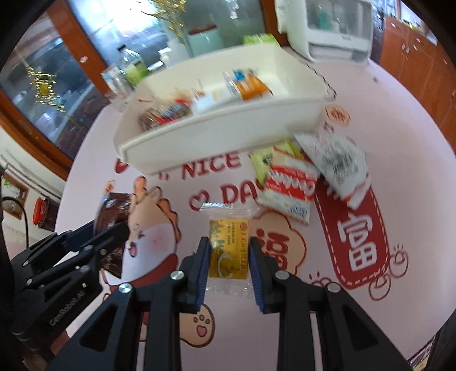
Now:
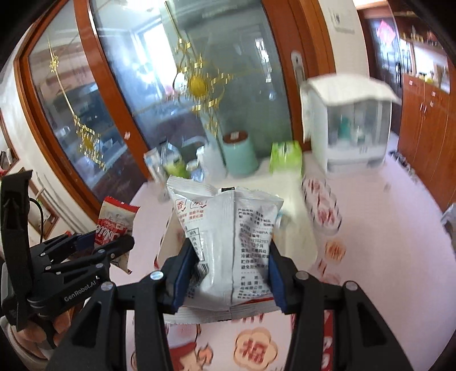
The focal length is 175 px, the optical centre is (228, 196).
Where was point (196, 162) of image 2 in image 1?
[159, 62]
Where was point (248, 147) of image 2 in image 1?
[217, 37]
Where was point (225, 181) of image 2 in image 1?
[193, 74]
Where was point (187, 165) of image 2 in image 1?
[149, 67]
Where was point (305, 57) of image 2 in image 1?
out of view
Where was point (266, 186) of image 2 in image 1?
[243, 57]
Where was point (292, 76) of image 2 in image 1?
out of view
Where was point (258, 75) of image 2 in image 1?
out of view
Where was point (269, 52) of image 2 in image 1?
out of view
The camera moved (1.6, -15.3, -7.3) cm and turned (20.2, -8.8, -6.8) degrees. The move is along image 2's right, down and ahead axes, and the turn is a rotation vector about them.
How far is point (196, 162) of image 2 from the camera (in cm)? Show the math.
Match in image 1: (159, 62)
Lens distortion: too large to triangulate
Estimated depth ~ 63.8 cm
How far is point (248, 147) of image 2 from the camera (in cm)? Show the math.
Match in image 1: (217, 37)
Lens distortion: too large to triangulate
Estimated depth ~ 54.5 cm
